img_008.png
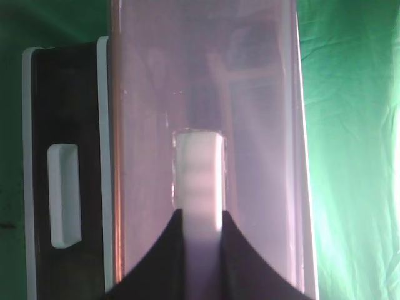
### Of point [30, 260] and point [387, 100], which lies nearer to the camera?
point [30, 260]

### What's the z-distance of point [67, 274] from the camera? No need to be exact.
311 mm

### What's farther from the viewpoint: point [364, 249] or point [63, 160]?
point [364, 249]

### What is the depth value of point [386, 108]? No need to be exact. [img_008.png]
456 mm

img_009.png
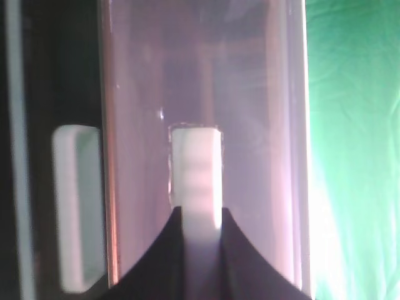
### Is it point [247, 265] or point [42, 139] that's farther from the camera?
point [42, 139]

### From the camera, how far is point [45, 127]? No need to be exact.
215 mm

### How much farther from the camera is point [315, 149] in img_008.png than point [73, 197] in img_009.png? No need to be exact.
273 mm

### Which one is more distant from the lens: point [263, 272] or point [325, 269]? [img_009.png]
point [325, 269]

